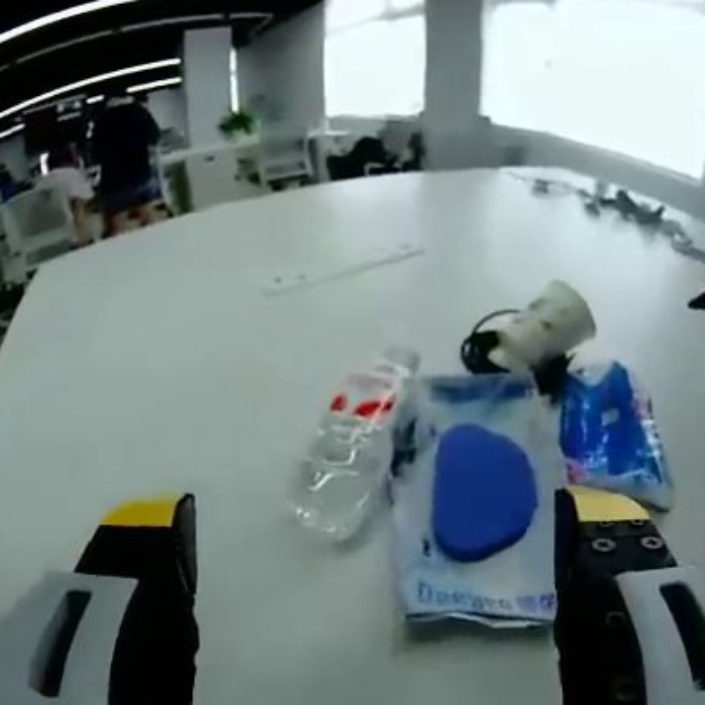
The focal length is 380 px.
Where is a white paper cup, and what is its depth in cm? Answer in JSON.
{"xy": [554, 323], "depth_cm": 31.8}
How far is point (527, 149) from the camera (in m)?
2.282
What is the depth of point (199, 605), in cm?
17.5
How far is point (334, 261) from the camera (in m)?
0.589
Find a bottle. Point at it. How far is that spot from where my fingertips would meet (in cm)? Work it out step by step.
Where the fingertips would meet: at (356, 481), depth ~ 12.4 cm
Bottle: at (340, 477), depth ~ 24.0 cm
Ahead = object depth - fingertip depth = 24.0 - 12.4 = 11.6 cm
Right of the fingertips ~ -1.3 cm
Down from the fingertips ~ 4.4 cm
Straight-line distance = sqrt(ahead**2 + right**2 + down**2) = sqrt(11.6**2 + (-1.3)**2 + 4.4**2) = 12.5 cm
